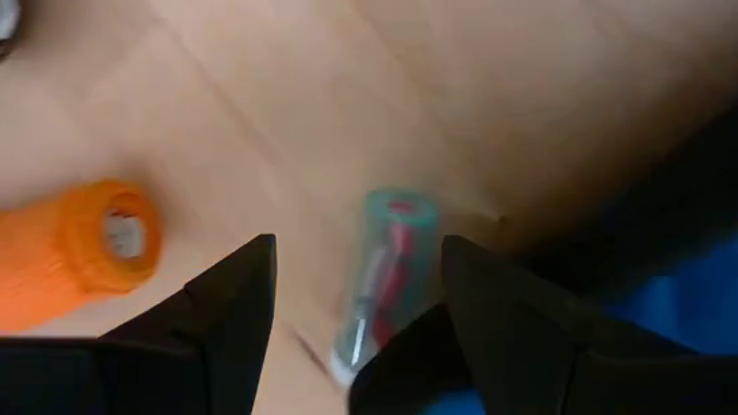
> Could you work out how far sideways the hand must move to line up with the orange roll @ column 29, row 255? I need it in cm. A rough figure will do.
9 cm left
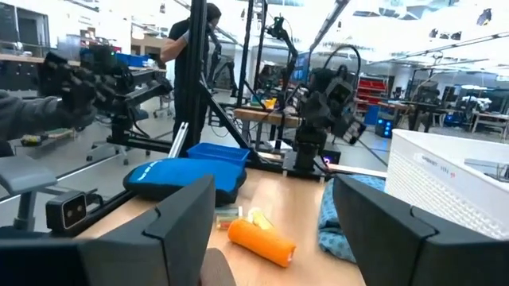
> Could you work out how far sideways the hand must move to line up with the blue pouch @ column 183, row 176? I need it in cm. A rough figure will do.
15 cm left
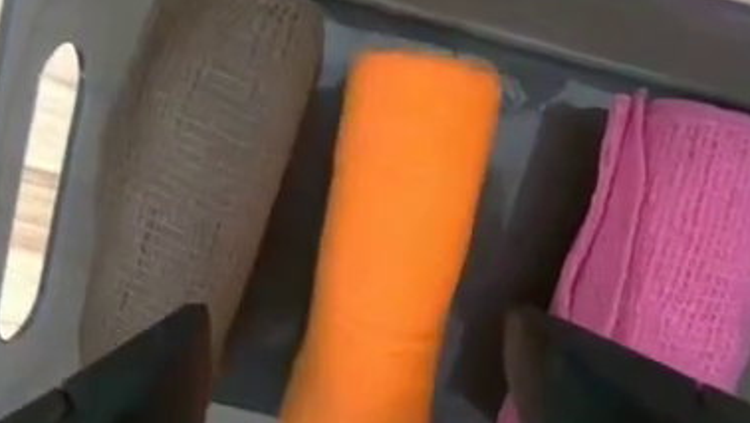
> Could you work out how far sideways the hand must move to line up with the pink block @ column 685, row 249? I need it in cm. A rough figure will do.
7 cm right
